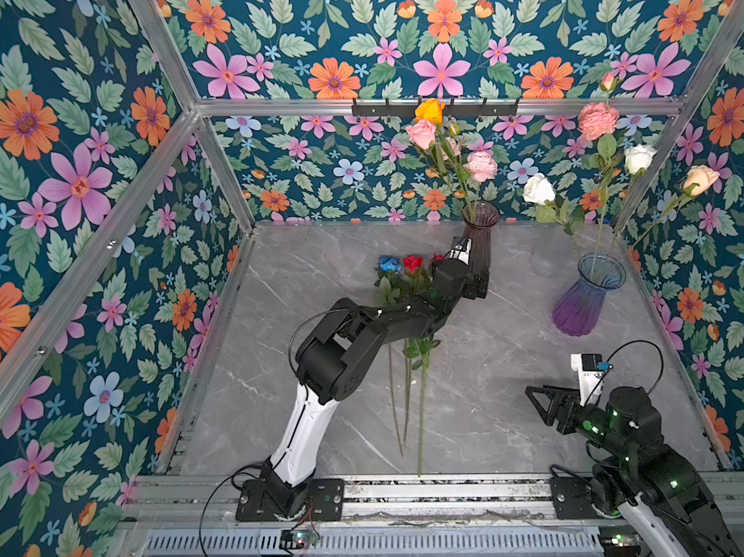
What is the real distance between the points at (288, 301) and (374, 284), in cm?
23.7
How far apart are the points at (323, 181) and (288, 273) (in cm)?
28.9
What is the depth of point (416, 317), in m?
0.70
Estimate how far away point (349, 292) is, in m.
1.07
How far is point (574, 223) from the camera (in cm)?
79.5
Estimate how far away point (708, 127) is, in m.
0.90
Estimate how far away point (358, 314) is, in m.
0.60
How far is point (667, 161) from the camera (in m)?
1.04
